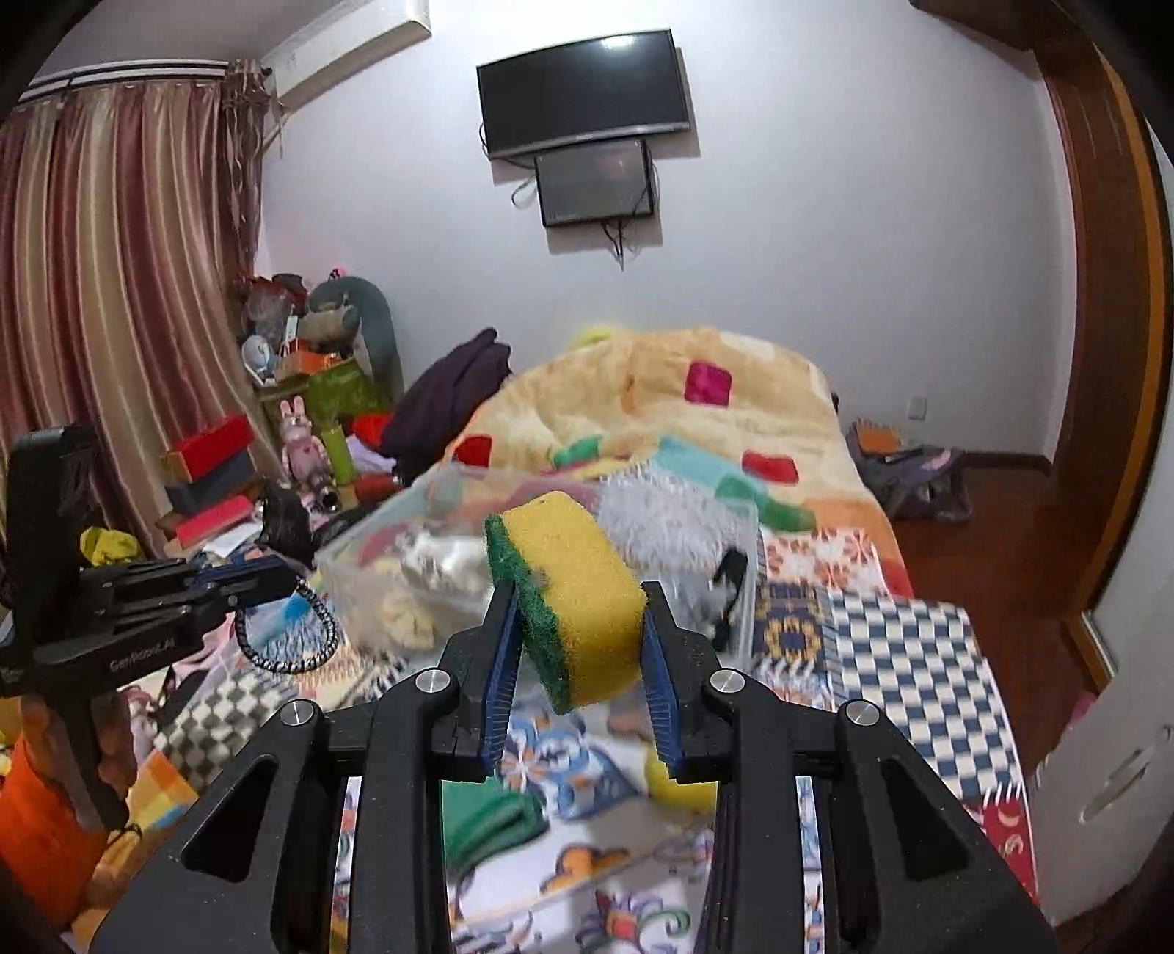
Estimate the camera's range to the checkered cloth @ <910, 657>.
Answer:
Maybe 0.235m.
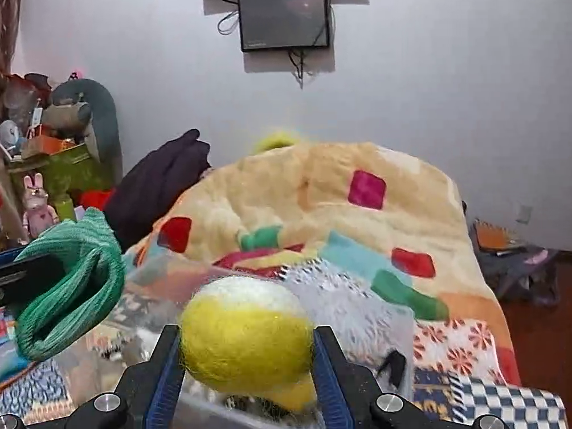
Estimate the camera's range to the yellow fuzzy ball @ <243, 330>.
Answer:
Maybe 0.101m.
